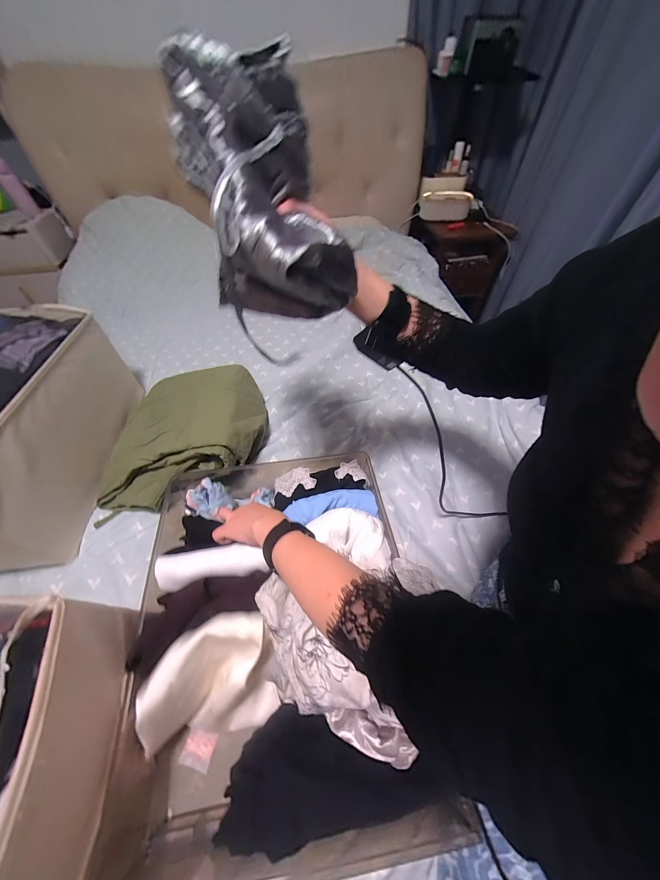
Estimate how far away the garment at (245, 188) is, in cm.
25.3
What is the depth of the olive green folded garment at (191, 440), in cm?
62.9
